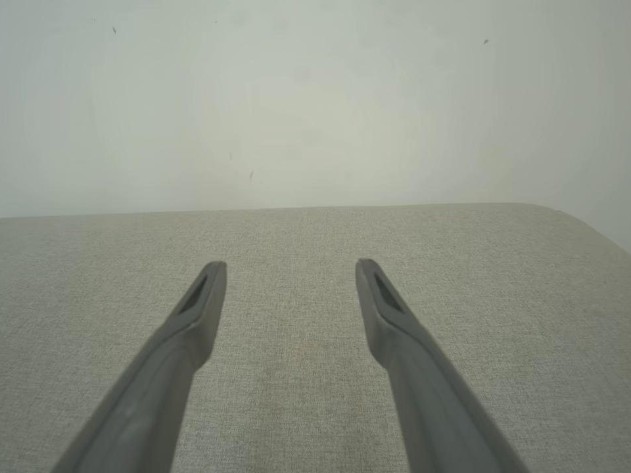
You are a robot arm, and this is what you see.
the surface at (517, 165) depth value (millimetres): 588
the surface at (185, 205) z-depth (millimetres): 640
more remote of the surface at (233, 248) and the surface at (425, 357): surface at (233, 248)
the surface at (196, 42) depth value (millimetres): 513
the surface at (19, 274) z-depth (millimetres): 316
distance from the surface at (196, 42) to the surface at (185, 205) (millimetres): 284
